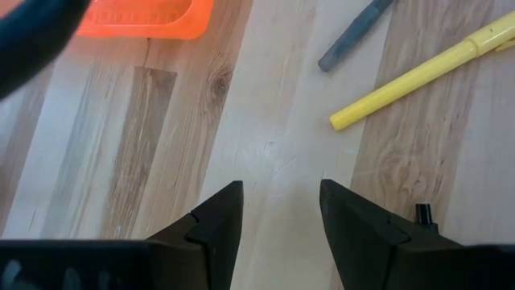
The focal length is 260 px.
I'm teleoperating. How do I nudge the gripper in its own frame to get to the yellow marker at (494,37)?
10.5 centimetres right, then 6.3 centimetres up, then 4.1 centimetres forward
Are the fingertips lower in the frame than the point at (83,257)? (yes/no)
no
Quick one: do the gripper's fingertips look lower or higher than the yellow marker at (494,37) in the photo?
lower
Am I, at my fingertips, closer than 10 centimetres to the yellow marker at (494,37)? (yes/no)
no
